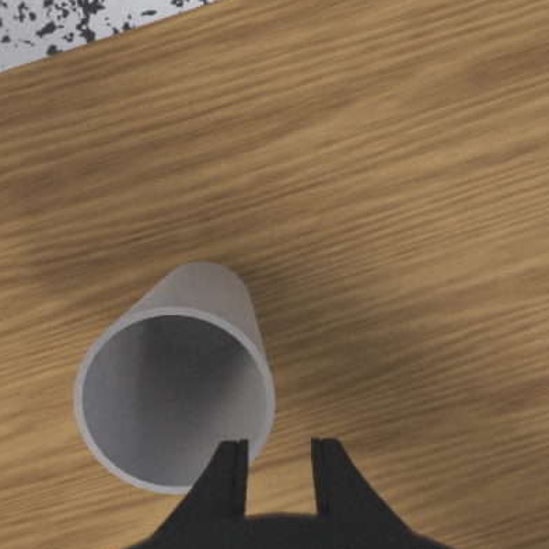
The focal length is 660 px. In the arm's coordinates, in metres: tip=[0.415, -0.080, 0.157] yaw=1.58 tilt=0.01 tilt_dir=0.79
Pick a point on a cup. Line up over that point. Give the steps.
Cup: pixel (177, 381)
Where the gripper would land: (273, 263)
Error right in the image: about -0.045 m
Error up in the image: about -0.047 m
Image right, in the arm's axes = (cos(yaw), sin(yaw)) = (cos(1.58), sin(1.58)) = (-0.009, 1.000)
Image up, in the arm's axes = (-sin(yaw), cos(yaw)) = (-1.000, -0.009)
Move = error right * image right + error up * image up = -0.045 * (-0.009, 1.000) + (-0.047) * (-1.000, -0.009) = (0.047, -0.045) m
Target = tip + move = (0.415, -0.080) + (0.047, -0.045) = (0.462, -0.125) m
Distance to move = sqrt(0.047^2 + (-0.045)^2) = 0.065 m
Lined up to begin with (within 0.02 m)? 0.065 >= 0.02, so no
